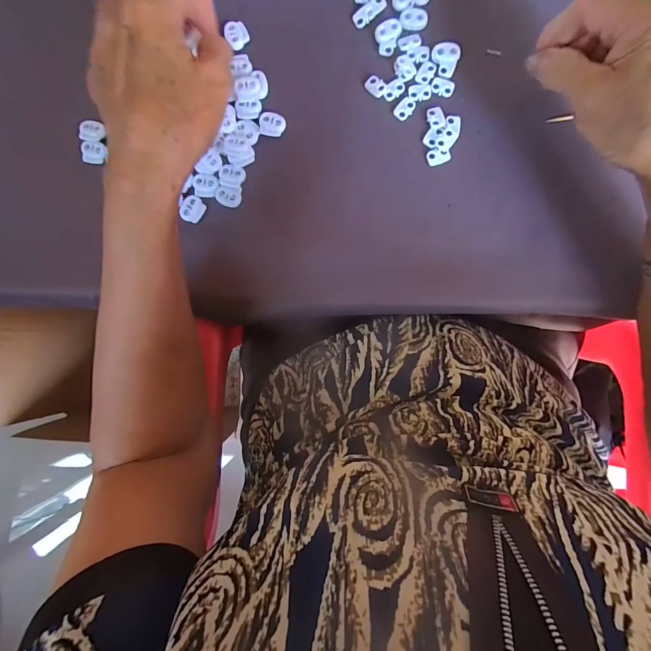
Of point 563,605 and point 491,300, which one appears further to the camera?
point 491,300

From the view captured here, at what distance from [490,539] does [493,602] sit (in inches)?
1.07

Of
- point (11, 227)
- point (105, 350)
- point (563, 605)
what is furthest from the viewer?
point (11, 227)

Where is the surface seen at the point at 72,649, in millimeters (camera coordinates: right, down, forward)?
(-107, 137, 146)

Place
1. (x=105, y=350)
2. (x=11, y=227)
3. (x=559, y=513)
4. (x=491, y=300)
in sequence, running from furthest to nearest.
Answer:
(x=11, y=227) > (x=491, y=300) > (x=105, y=350) > (x=559, y=513)

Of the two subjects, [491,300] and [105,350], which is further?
[491,300]

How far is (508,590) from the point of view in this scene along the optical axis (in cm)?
14.3

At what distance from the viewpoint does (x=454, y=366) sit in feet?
0.895

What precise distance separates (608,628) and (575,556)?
2.6 centimetres

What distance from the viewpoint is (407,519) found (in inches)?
6.59

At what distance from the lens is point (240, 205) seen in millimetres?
297

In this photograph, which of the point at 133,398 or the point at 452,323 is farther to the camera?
the point at 452,323

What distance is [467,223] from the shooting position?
0.946 ft

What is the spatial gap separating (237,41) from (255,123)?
73 millimetres

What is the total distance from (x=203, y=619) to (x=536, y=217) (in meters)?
0.331

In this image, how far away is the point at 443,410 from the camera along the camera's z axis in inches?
9.56

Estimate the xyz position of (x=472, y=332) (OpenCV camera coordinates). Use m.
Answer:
(0.129, 0.006, 0.306)

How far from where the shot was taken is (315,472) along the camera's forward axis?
20.3 centimetres

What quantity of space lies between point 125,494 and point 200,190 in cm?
23.8

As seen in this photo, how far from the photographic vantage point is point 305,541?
0.546 ft

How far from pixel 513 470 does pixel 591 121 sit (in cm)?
22.1

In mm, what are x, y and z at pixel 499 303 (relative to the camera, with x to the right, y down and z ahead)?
(148, -19, 296)

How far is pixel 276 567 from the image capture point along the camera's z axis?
162mm
